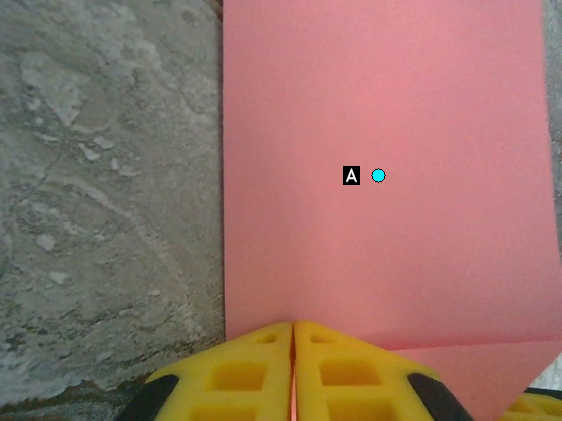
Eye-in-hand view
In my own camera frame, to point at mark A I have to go up.
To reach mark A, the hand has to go right.
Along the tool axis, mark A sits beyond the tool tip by 0.023 m.
